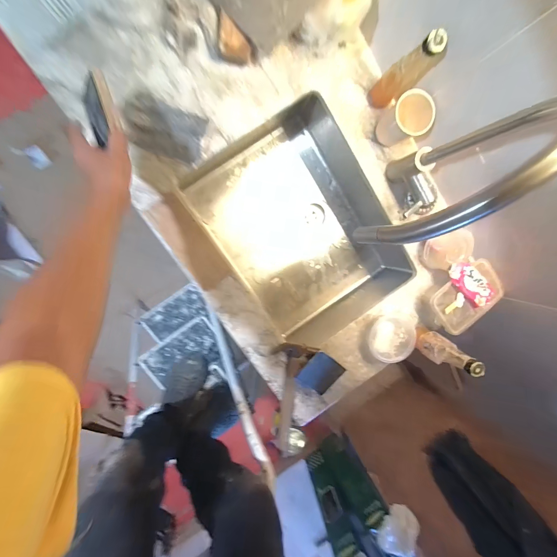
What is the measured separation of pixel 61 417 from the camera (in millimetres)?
205

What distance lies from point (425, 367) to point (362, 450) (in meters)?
0.663

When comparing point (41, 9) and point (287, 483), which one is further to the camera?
point (287, 483)

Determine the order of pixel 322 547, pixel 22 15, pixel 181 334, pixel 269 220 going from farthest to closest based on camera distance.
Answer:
1. pixel 322 547
2. pixel 269 220
3. pixel 181 334
4. pixel 22 15

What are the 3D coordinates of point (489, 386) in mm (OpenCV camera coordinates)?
(831, 426, 1101)

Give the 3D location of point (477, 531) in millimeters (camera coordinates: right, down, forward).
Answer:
(679, 864, 956)

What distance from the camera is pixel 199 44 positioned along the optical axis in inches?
21.55

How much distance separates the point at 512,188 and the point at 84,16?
29.28 inches

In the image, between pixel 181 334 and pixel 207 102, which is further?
pixel 181 334

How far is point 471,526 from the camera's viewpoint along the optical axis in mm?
977

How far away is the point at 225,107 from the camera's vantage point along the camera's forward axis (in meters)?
0.576

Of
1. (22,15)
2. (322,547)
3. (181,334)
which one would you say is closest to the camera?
(22,15)

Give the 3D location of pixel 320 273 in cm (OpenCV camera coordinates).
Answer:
(13.5, -1.6, 91.0)

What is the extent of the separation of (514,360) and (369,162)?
2.843ft

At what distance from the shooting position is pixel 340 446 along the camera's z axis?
1.449 meters

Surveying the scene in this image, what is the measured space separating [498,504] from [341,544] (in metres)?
0.594

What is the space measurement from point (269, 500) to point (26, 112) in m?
1.769

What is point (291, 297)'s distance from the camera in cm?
89.9

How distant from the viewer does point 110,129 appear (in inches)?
16.66

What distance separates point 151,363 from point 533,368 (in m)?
1.320

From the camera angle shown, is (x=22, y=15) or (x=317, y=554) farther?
(x=317, y=554)

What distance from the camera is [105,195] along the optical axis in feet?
1.227

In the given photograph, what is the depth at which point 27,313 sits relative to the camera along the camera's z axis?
258mm
